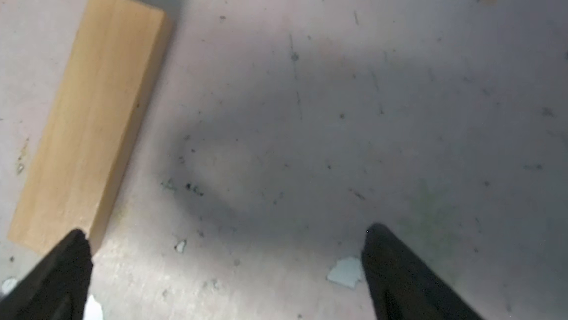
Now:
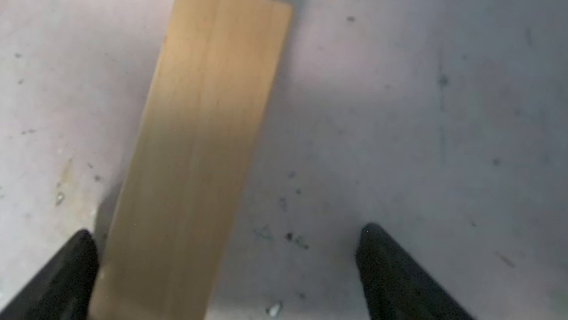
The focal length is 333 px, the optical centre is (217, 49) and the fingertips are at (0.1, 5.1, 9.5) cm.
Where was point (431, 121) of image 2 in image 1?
[288, 88]
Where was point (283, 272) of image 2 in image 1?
[185, 216]
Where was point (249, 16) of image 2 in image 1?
[134, 17]
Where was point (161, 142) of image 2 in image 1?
[67, 109]
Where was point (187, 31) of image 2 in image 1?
[91, 30]
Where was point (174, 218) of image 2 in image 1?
[74, 157]
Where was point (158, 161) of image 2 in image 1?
[65, 121]
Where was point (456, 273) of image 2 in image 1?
[320, 208]
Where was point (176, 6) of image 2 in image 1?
[85, 13]
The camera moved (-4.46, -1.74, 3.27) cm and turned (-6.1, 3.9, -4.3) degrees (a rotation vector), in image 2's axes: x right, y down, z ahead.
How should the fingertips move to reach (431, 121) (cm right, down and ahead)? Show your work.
Match in image 1: (288, 88)
Lens distortion: small
Corrected for the turn = (288, 88) rotated by (6.1, -3.9, 4.3) degrees = (262, 56)
Parallax in x = 262 - 431 = -169 px
Pixels from centre = 262 - 217 = 45 px
Depth = (focal length * move right - pixels from centre * move ahead) / parallax = (333 * (-4.46) - 45 * 3.27) / (-169) = (-1485.18 - 147.15) / (-169) = -1632.33 / (-169) = 9.7 cm
Right of the camera = (x - centre x) * depth / focal length = (431 - 217) * 9.7 / 333 = 6.2 cm
Down from the camera = (y - centre y) * depth / focal length = (121 - 49) * 9.7 / 333 = 2.1 cm
From the fingertips = (right, down, depth) - fingertips = (6.2, 2.1, 9.7) - (0.1, 5.1, 9.5) = (6.1, -3.0, 0.2) cm
Between the fingers? no
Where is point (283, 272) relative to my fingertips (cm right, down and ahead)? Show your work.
Match in image 1: (185, 216)
Lens distortion: small
Corrected for the turn = (185, 216) rotated by (6.1, -3.9, 4.3) degrees = (153, 172)
Parallax in x = 153 - 283 = -130 px
Pixels from centre = 153 - 217 = -64 px
Depth = (focal length * move right - pixels from centre * move ahead) / parallax = (333 * (-4.46) - (-64) * 3.27) / (-130) = (-1485.18 - (-209.28)) / (-130) = -1275.9 / (-130) = 9.8 cm
Right of the camera ~ 1.9 cm
Down from the camera ~ 6.2 cm
From the fingertips = (right, down, depth) - fingertips = (1.9, 6.2, 9.8) - (0.1, 5.1, 9.5) = (1.8, 1.1, 0.3) cm
Between the fingers? maybe
